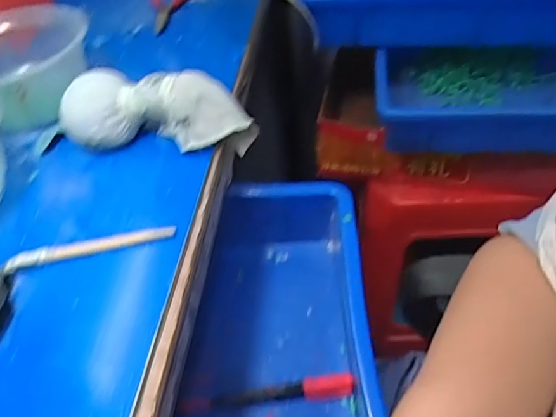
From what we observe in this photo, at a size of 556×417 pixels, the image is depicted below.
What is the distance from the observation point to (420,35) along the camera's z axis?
25.29 inches

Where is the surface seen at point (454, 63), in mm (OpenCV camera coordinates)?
(252, -206, 723)

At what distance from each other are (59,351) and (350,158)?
20.51 inches

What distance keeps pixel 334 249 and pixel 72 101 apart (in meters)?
0.270

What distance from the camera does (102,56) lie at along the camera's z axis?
0.541 metres

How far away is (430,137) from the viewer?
0.610 metres

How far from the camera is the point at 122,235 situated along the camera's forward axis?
0.339 m

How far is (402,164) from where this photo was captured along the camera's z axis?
28.26 inches

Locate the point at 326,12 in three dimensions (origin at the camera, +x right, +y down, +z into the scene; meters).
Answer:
(0.061, -0.244, 0.634)

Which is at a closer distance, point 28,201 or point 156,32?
point 28,201

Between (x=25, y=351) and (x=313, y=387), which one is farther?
(x=313, y=387)

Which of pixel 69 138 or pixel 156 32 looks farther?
pixel 156 32

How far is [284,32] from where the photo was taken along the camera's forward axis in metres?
0.691

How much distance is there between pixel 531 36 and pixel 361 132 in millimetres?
231

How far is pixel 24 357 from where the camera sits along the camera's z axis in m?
0.288

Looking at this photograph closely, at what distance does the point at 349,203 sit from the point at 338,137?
0.291 metres

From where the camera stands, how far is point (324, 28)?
65.6 centimetres

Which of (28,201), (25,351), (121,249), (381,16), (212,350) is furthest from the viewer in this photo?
(381,16)

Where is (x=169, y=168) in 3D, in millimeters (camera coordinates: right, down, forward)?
(-85, -31, 396)

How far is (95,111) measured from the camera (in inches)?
15.37

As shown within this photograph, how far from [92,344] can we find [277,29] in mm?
517

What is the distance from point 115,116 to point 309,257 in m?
0.223

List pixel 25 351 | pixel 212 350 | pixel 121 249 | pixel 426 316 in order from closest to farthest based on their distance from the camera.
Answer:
pixel 25 351, pixel 121 249, pixel 212 350, pixel 426 316
